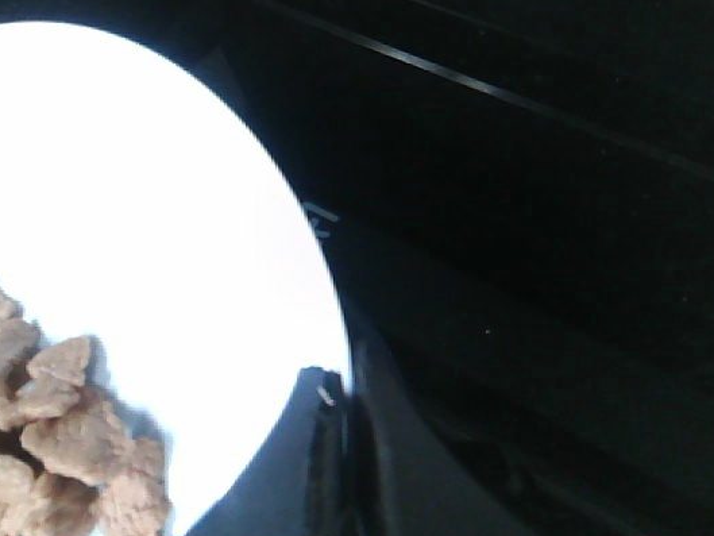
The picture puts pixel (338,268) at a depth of 0.21 m.
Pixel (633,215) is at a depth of 0.20 m.
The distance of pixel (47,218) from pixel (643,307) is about 0.16 m.
